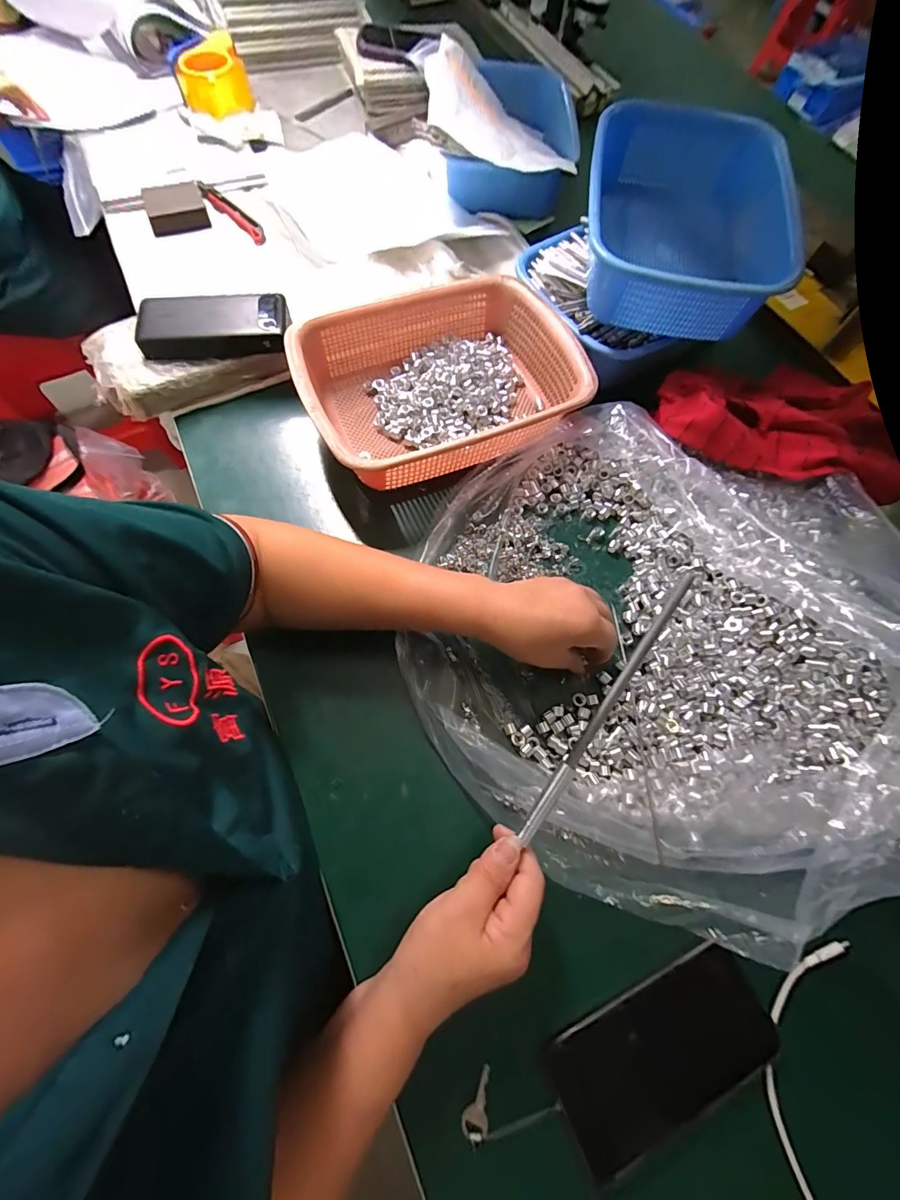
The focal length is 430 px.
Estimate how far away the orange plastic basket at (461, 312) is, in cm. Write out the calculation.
Edge pixels: (310, 419), (578, 341)
Real span ≈ 30.4 cm
Apparent span = √((578 − 310)² + (419 − 341)²) = 279 px
Depth = focal length × real span ÷ apparent span = 430 × 30.4 ÷ 279 = 46.9 cm
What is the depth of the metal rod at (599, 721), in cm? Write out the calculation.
Edge pixels: (692, 569), (519, 847)
Real span ≈ 22.5 cm
Apparent span = √((692 − 519)² + (847 − 569)²) = 327 px
Depth = focal length × real span ÷ apparent span = 430 × 22.5 ÷ 327 = 29.6 cm
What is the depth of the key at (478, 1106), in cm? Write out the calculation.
Edge pixels: (484, 1064), (483, 1142)
Real span ≈ 5.4 cm
Apparent span = √((484 − 483)² + (1142 − 1064)²) = 78 px
Depth = focal length × real span ÷ apparent span = 430 × 5.4 ÷ 78 = 29.8 cm
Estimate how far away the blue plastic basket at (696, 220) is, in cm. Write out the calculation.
Edge pixels: (695, 108), (695, 341)
Real span ≈ 26.1 cm
Apparent span = 341 − 108 = 233 px
Depth = focal length × real span ÷ apparent span = 430 × 26.1 ÷ 233 = 48.2 cm
